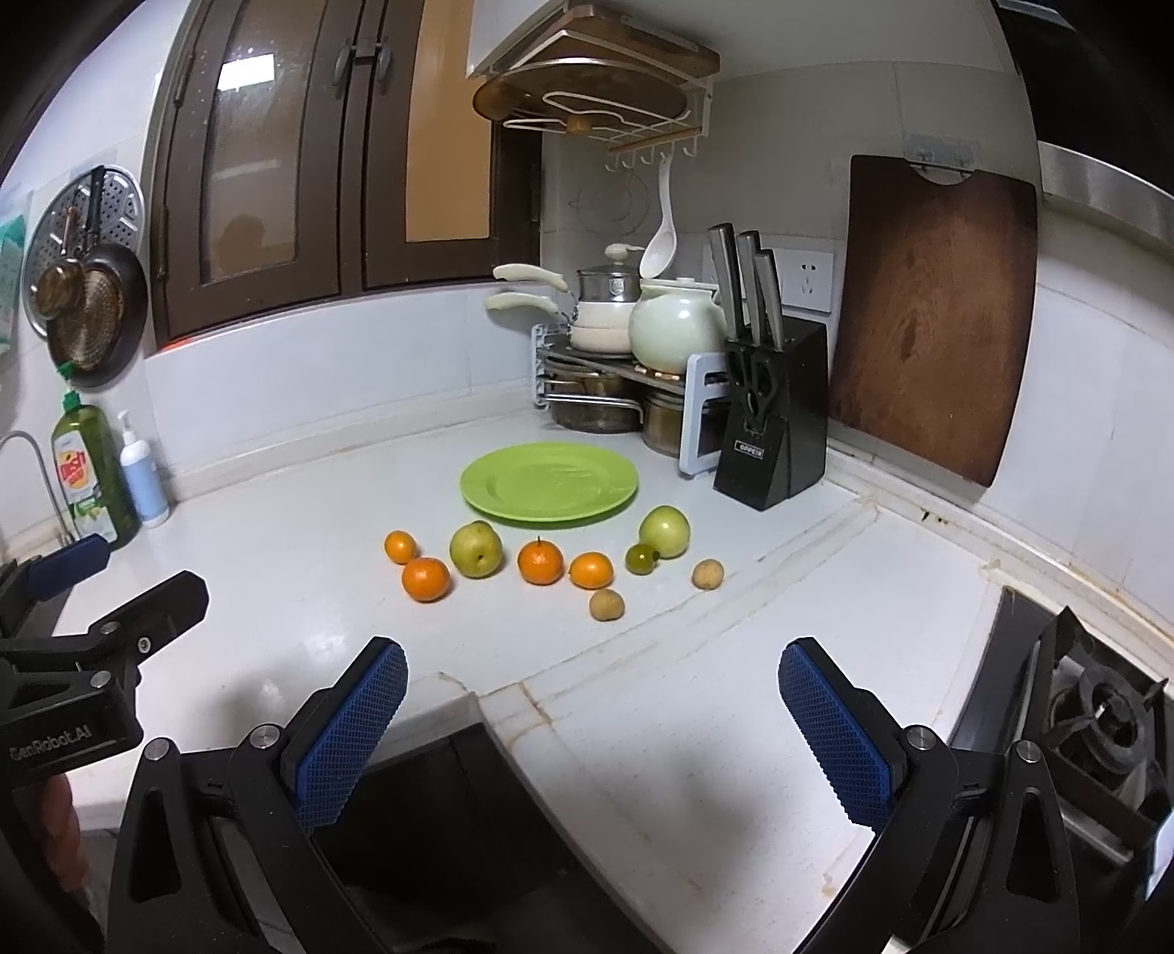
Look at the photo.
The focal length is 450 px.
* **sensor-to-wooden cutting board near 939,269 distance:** 36.6 centimetres.
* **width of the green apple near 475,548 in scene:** 4.9 centimetres.
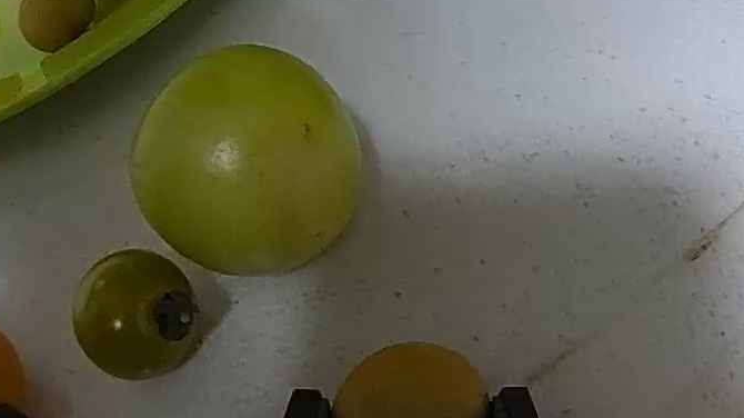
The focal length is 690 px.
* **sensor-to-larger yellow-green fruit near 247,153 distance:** 12.6 centimetres.
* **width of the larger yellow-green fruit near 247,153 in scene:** 4.6 centimetres.
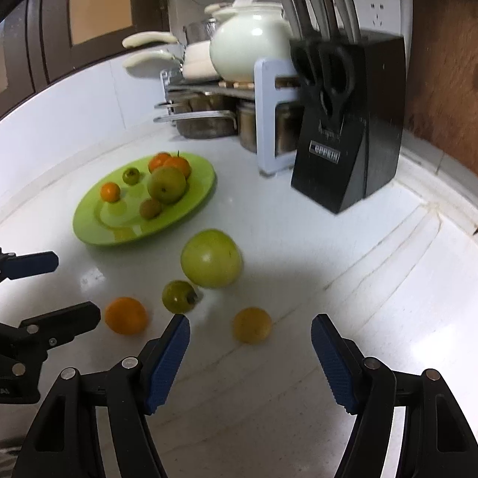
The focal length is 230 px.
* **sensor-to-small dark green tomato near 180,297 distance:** 17.1 centimetres.
